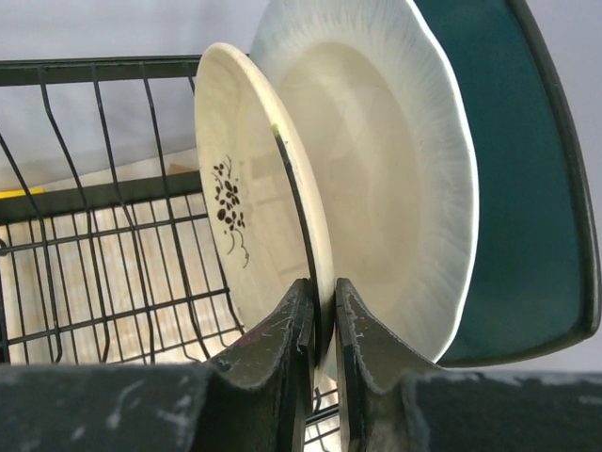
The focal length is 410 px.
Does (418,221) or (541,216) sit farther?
(418,221)

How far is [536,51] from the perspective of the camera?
10.4 centimetres

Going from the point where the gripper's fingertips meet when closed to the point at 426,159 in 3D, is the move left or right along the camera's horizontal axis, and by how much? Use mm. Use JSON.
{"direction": "right", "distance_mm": 30}

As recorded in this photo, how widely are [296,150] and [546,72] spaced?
0.241 feet

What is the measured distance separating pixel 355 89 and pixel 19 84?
176mm

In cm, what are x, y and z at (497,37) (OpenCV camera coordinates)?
(5.6, -5.4, 11.2)

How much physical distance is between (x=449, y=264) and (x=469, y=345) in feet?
0.14

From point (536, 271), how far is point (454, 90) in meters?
0.06

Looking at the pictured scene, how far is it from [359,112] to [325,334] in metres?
0.08

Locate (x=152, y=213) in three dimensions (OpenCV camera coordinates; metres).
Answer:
(-0.153, -0.013, 0.435)

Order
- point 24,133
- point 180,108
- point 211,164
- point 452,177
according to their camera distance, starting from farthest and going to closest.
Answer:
point 180,108 → point 24,133 → point 211,164 → point 452,177

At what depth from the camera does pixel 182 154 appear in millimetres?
467

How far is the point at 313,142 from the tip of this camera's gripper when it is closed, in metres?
0.06

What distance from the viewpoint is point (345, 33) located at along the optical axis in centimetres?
14.6

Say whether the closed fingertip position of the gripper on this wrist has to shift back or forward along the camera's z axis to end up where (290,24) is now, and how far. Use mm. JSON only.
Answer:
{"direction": "forward", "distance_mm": 22}

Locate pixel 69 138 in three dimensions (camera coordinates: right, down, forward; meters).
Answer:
(-0.212, -0.080, 0.390)

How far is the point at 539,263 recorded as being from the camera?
0.360 feet

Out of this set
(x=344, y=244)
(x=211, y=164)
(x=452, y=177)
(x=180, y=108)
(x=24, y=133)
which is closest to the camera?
(x=452, y=177)

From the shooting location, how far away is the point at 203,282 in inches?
16.83

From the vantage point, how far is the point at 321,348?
0.12m

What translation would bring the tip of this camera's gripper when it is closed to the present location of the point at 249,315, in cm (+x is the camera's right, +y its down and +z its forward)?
(-3.6, 2.7, 7.3)

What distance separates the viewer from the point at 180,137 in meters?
0.45

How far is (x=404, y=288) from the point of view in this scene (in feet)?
0.47

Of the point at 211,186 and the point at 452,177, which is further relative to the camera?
the point at 211,186

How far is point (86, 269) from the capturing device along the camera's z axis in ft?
1.33

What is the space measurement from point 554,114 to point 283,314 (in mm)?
88

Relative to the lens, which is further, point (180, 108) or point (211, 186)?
point (180, 108)
